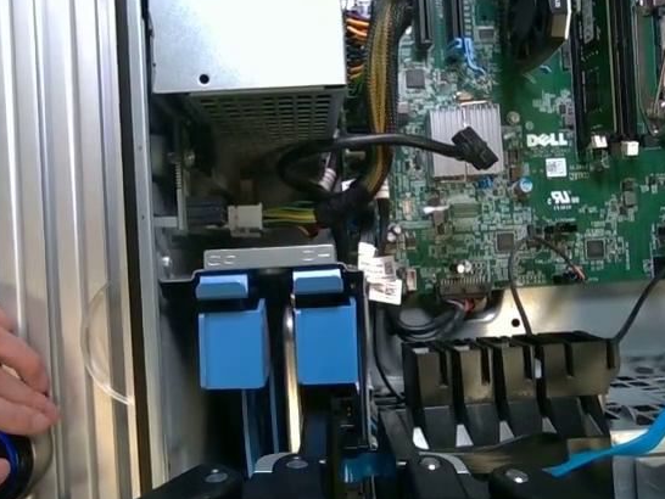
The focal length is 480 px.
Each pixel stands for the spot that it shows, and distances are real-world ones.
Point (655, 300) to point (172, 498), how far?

Approx. 351 mm

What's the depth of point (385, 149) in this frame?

Approx. 229 mm

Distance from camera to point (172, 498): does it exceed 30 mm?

Yes

